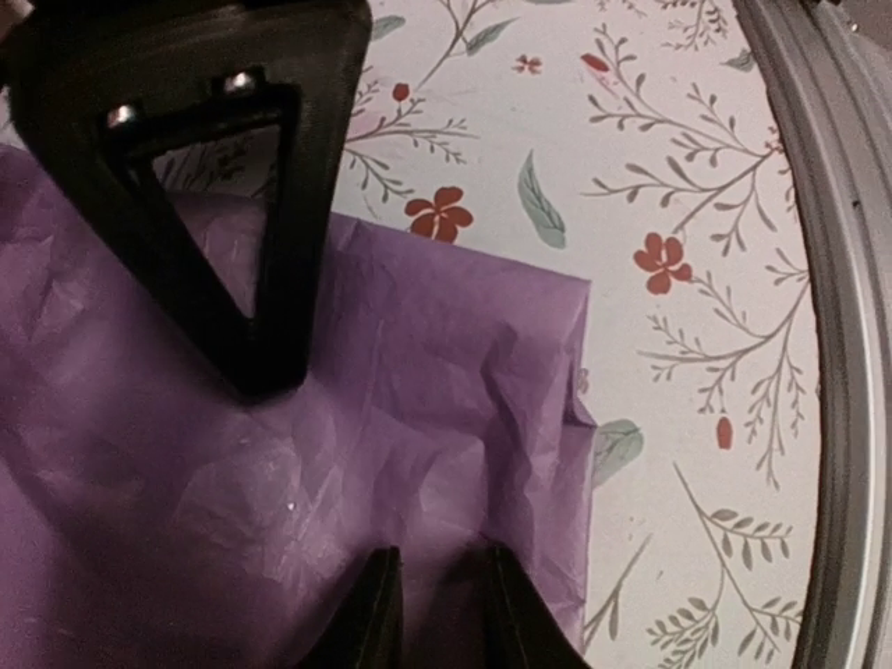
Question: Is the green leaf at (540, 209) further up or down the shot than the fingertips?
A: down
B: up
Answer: B

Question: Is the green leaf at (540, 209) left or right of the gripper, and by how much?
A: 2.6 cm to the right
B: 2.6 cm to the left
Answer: A

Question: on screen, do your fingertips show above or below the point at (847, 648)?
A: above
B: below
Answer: A

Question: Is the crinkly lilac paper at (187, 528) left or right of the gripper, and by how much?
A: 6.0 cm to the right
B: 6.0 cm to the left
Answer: B

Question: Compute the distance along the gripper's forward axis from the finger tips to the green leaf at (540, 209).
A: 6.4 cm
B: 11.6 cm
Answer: A

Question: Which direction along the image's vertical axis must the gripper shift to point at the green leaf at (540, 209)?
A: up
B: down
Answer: A

